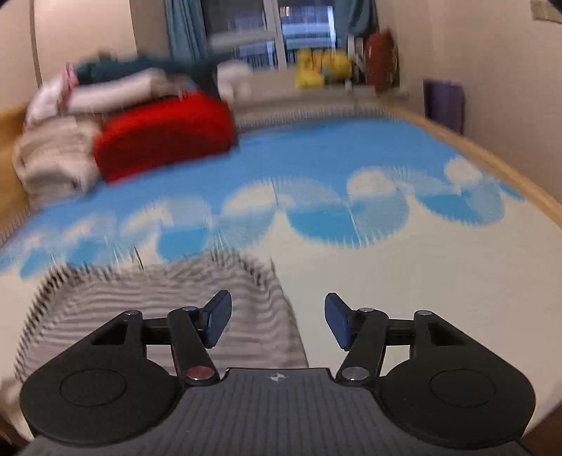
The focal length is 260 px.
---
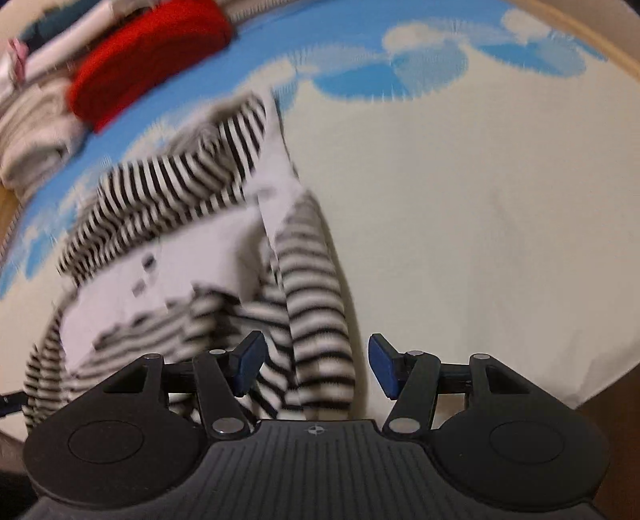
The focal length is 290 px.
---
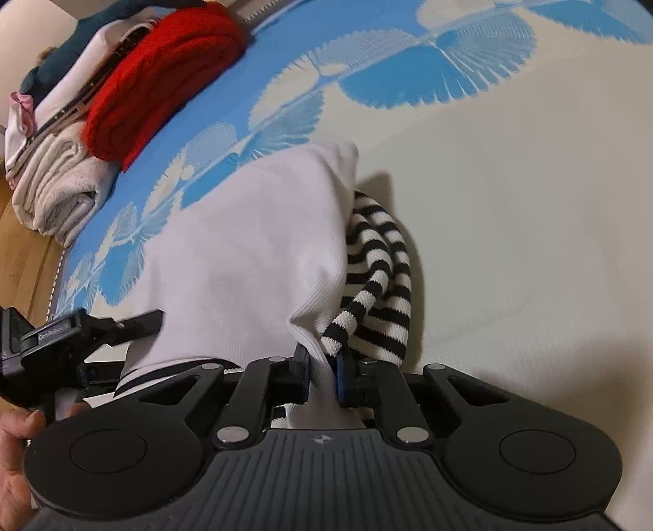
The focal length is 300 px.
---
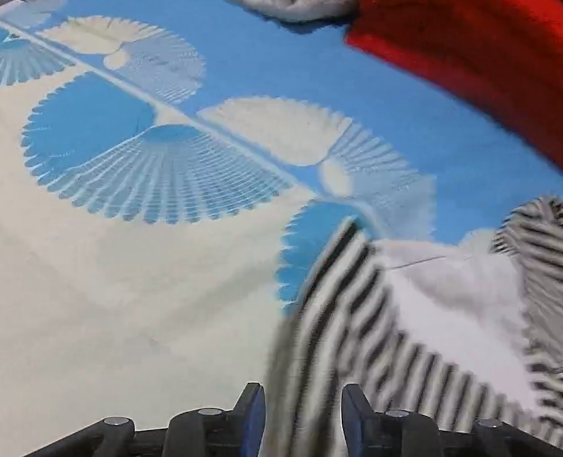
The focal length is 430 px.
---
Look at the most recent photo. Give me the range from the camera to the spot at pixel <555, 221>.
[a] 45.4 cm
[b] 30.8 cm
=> a
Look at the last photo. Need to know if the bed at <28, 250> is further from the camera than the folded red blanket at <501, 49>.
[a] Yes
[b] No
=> b
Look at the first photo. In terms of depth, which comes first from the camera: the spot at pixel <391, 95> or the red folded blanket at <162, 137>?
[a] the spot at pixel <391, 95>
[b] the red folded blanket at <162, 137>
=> b
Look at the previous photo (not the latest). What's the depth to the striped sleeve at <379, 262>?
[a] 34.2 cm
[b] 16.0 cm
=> b
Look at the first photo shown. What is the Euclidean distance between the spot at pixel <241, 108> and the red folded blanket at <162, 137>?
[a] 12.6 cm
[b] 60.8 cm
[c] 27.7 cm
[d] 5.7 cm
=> b
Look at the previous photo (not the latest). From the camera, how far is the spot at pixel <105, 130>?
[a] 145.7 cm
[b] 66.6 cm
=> b
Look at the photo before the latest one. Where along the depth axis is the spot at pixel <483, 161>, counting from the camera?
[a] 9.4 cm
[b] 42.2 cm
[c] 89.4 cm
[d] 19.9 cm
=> d
